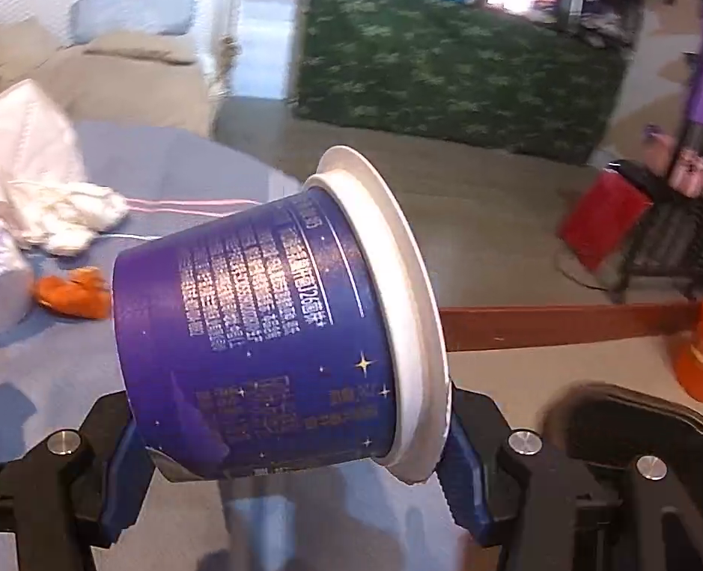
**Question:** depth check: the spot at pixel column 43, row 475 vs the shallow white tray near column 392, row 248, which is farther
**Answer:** No shallow white tray in this image

**Question:** distance from the spot at pixel column 138, row 263 to the spot at pixel column 509, row 48? In inches, please.
**Answer:** 97.5 in

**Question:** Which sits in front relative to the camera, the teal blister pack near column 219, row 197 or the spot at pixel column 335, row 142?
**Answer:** Can't see any teal blister pack

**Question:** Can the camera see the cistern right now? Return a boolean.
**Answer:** False

**Question:** I want to know how far the purple yogurt cup near column 272, row 325 is from the camera. In inches, please.
**Answer:** 3.7 in

